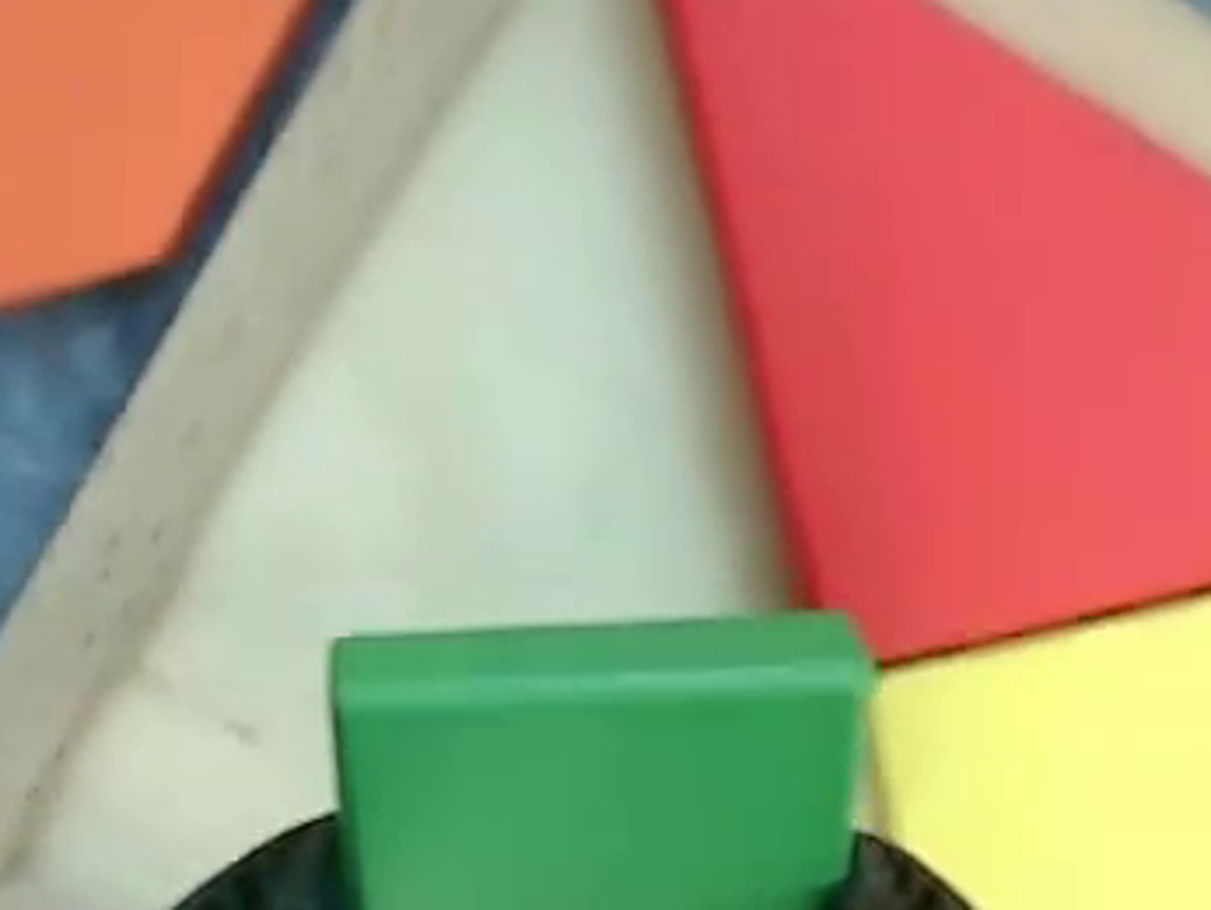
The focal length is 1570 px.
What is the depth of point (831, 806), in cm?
10.8
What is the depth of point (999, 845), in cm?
13.4
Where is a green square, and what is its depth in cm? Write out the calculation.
Location: (593, 817)
Opposite edges: (352, 855), (848, 828)
Size in pixels = √((848 - 352)² + (855 - 828)²) = 497 px
Physical size ≈ 3.4 cm
Distance = focal length · physical size / size in pixels = 1570 · 3.4 / 497 = 10.7 cm
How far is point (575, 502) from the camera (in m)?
0.13
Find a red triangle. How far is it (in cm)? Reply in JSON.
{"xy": [1065, 386], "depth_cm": 12.8}
